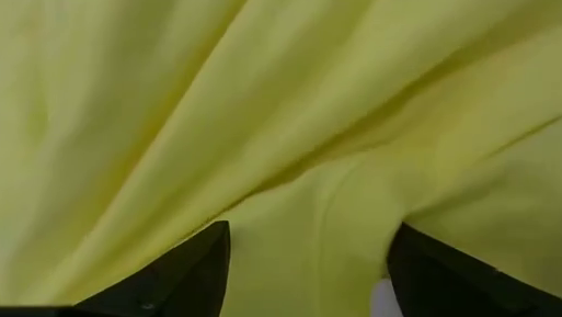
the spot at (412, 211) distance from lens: 98 millimeters
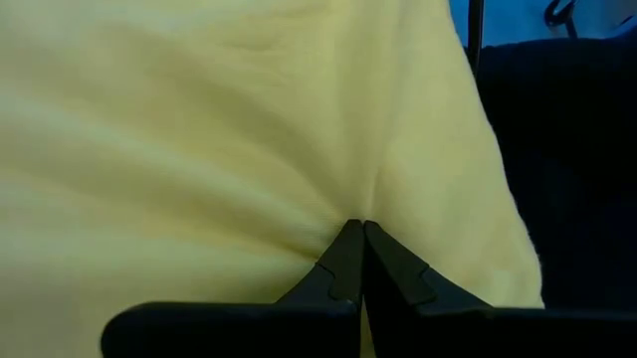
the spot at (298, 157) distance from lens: 107 millimeters
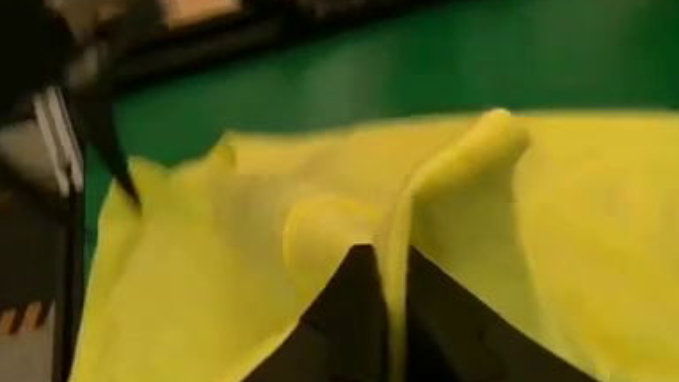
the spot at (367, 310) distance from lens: 76 millimeters
